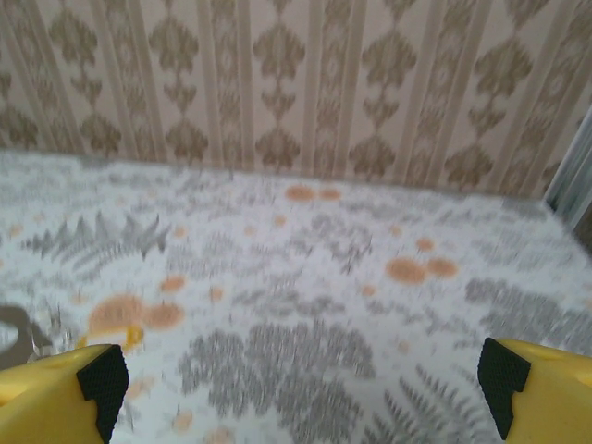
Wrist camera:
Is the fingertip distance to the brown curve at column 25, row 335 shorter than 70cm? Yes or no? yes
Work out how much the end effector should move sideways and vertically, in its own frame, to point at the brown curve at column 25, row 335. left: 22.7cm / down: 14.0cm
